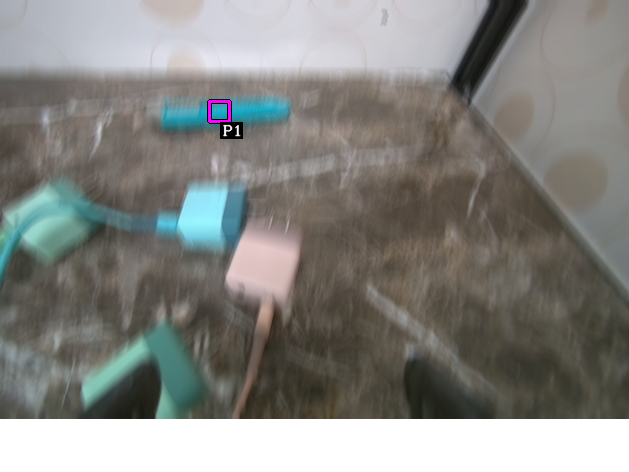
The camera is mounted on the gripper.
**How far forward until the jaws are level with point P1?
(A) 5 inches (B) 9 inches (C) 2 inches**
B

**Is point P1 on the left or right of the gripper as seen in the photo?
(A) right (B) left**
B

